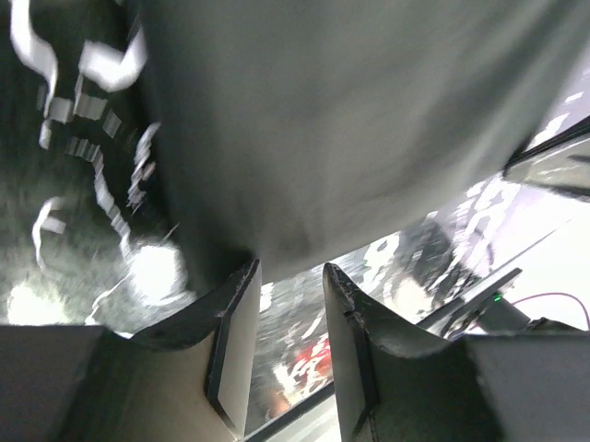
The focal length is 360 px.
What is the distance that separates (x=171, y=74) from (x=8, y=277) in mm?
74

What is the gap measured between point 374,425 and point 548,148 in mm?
227

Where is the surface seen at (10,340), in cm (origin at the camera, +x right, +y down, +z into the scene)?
(-2.7, 1.1, 3.3)

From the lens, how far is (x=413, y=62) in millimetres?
143

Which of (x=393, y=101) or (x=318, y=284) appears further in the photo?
(x=318, y=284)

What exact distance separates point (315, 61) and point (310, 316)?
164 millimetres

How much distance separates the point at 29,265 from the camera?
0.336 feet

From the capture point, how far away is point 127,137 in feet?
0.32

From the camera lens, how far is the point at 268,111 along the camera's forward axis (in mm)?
116

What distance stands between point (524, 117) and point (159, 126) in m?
0.24

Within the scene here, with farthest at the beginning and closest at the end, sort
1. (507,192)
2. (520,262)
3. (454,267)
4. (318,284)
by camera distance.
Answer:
(520,262), (454,267), (507,192), (318,284)

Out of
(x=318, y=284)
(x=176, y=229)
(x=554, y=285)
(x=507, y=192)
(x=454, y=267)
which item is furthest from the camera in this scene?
(x=554, y=285)

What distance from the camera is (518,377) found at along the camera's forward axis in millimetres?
31

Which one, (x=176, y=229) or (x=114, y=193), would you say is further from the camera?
(x=176, y=229)

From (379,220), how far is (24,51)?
0.564ft

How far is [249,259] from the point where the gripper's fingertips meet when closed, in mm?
20

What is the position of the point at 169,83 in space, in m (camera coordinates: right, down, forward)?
(-0.033, -0.037, 0.093)

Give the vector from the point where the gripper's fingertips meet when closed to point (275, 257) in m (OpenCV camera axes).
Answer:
(-0.008, -0.004, 0.018)

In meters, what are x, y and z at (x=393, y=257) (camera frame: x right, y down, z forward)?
(0.069, 0.024, 0.256)

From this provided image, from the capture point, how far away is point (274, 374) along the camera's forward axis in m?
0.26

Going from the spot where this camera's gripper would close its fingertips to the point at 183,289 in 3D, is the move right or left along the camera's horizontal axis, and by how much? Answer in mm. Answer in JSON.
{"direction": "left", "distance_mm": 44}

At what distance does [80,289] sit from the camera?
0.12 meters

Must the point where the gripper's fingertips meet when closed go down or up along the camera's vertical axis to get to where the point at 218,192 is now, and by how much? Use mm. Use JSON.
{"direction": "up", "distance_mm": 30}

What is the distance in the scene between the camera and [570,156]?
218 millimetres

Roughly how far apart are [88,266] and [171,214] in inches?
1.20

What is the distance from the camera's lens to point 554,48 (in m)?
0.21

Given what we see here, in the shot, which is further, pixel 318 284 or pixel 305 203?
pixel 318 284
